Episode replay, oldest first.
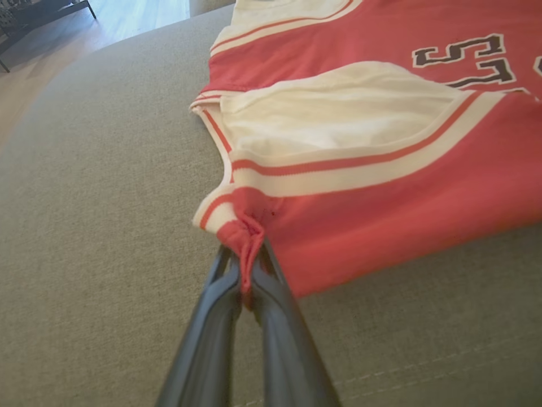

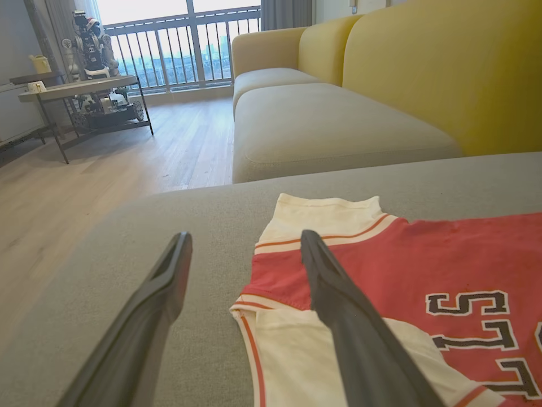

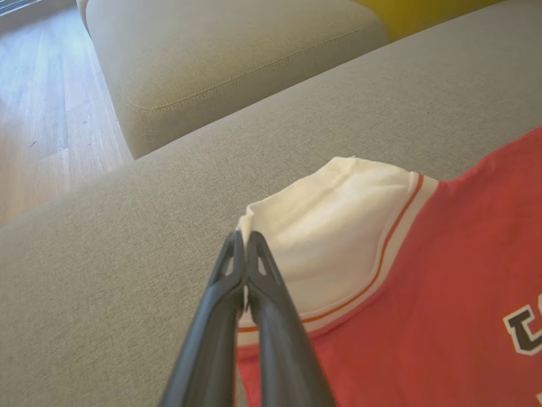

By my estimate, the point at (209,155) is 29.0 cm from the camera.
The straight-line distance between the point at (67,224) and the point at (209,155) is 15.9 cm.
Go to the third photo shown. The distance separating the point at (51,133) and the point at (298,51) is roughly 113.6 cm.
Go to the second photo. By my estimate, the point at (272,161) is 67.1 cm from the camera.
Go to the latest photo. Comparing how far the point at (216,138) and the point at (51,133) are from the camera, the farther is the point at (51,133).
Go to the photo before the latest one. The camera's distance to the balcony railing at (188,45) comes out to 359.8 cm.
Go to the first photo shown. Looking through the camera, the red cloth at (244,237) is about 9.4 cm away.
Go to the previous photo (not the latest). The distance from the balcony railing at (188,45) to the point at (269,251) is 407.9 cm.
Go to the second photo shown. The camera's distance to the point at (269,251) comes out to 28.6 cm.
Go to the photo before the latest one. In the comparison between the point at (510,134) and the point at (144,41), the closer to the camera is the point at (510,134).
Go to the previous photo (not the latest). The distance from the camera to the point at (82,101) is 252.2 cm.
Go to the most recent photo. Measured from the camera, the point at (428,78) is 32.2 cm away.
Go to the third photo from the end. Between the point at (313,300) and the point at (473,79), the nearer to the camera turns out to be the point at (313,300).
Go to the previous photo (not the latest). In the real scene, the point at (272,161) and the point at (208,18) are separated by 368.7 cm, point to point.
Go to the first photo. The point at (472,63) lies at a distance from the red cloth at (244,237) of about 20.5 cm.
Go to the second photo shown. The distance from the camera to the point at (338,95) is 117.8 cm.
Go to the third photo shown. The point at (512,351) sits 15.0 cm from the camera.
